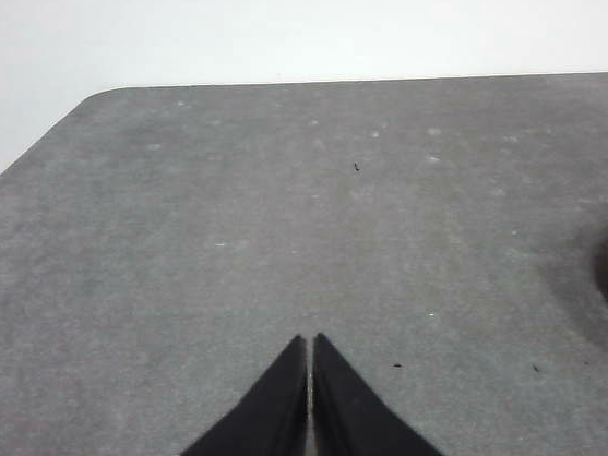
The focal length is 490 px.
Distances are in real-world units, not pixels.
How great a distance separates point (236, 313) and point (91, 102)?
0.479m

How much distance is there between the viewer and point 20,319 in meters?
0.307

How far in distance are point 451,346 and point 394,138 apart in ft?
0.982

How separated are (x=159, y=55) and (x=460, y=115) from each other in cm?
40.3

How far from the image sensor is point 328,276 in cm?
33.2

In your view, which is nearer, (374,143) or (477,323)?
(477,323)

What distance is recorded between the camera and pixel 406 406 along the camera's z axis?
0.245 metres

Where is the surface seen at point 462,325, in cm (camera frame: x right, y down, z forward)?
(9.3, 5.7, 29.0)

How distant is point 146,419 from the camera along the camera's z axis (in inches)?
9.61

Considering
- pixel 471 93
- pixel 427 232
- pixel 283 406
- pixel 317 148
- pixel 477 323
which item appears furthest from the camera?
pixel 471 93

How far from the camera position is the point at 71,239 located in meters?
0.380

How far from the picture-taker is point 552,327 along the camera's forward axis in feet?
0.938

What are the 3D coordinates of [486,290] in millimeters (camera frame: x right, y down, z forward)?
(116, 40, 315)

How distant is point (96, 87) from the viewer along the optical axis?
27.66 inches

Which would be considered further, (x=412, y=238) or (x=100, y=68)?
(x=100, y=68)

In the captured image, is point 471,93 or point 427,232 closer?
point 427,232

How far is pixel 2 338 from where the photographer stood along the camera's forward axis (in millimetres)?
293

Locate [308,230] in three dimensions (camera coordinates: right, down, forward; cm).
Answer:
(0.3, 0.2, 38.1)

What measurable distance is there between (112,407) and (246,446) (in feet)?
0.666

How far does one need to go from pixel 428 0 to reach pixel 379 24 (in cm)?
6.7

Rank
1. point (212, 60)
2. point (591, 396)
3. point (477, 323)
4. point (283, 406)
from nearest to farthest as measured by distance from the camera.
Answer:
point (283, 406) → point (591, 396) → point (477, 323) → point (212, 60)

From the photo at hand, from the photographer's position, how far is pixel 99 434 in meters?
0.238

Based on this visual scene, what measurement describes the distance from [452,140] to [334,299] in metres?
0.281
